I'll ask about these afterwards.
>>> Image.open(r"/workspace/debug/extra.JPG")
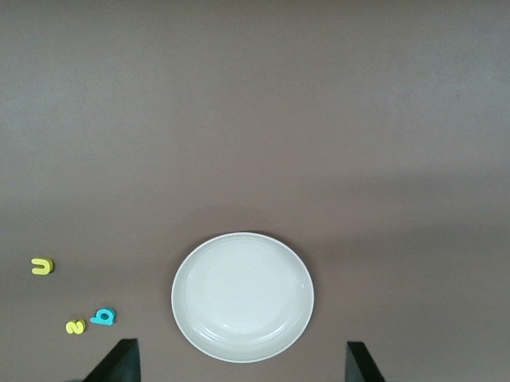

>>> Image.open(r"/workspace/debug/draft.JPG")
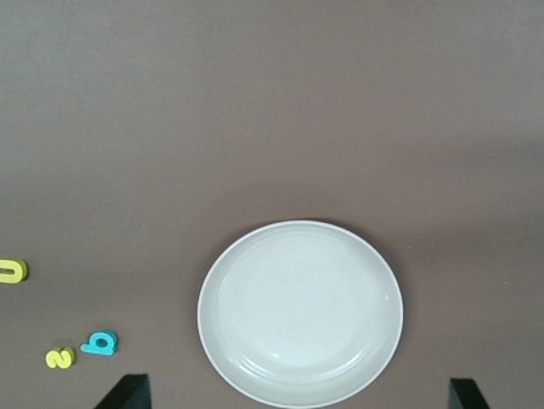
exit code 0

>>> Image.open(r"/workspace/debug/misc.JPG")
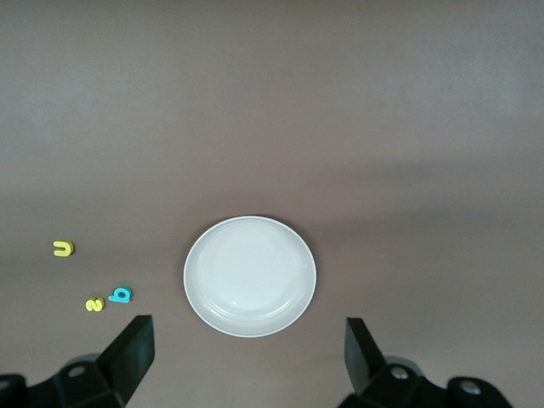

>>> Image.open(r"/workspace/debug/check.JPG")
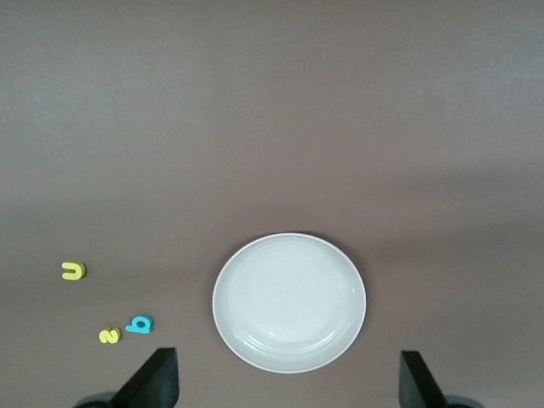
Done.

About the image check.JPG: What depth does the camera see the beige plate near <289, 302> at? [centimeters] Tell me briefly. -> 51.4 cm or so.
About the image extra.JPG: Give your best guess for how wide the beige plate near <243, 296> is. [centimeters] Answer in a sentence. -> That'd be about 20.1 cm.
